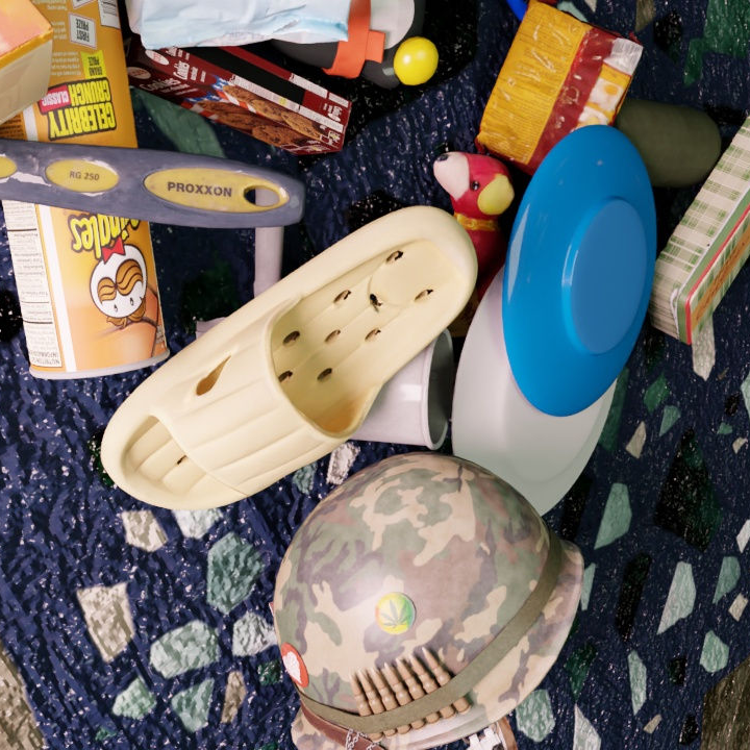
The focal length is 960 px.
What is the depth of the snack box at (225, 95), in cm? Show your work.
Edges: (127, 42), (344, 133)
Actual size ~ 14.2 cm
Size in the image = sqrt((344 - 127)**2 + (133 - 42)**2) = 235 px
Depth = focal length * actual size / size in the image = 960 * 14.2 / 235 = 58.0 cm
